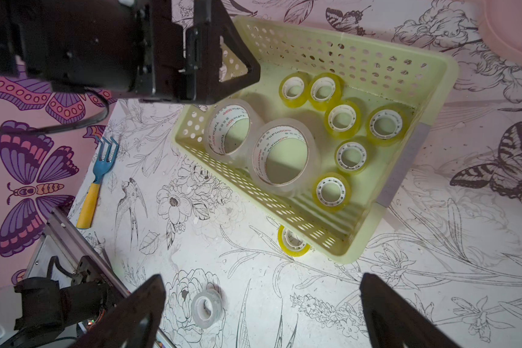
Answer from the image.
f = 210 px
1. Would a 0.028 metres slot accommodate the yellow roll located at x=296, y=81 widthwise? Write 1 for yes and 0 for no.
0
